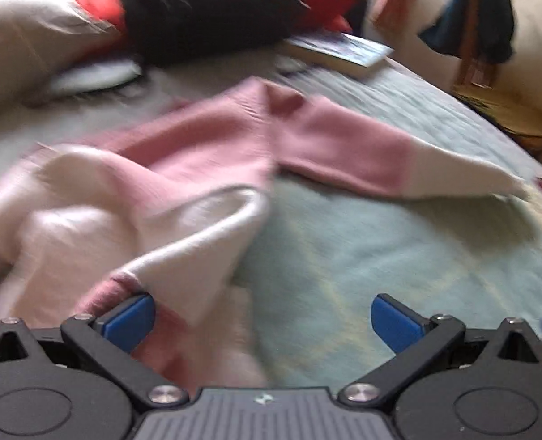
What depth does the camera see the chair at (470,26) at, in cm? 91.4 cm
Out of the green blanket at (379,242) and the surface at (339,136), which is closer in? The green blanket at (379,242)
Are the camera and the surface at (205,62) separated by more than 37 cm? Yes
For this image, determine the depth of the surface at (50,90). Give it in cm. 42.3 cm
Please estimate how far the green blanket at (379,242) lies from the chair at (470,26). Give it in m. 1.166 m
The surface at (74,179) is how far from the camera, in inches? 8.2 in
